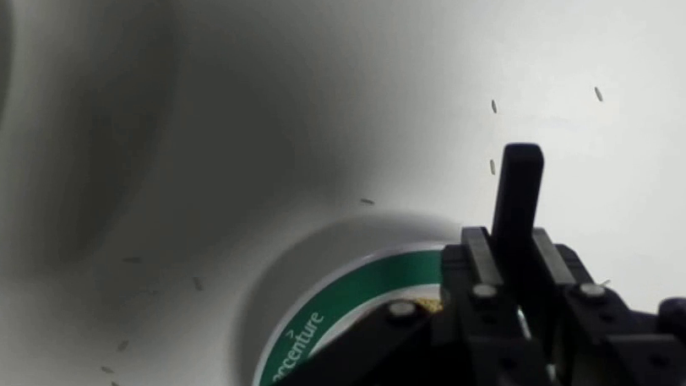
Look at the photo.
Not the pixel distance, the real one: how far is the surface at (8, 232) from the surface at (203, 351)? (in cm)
11.0
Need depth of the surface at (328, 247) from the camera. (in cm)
30.0
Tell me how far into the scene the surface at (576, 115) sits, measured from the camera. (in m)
0.288
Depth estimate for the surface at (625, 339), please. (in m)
0.100
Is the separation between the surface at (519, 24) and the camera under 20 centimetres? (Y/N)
N.
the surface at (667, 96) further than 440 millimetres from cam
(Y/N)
N.
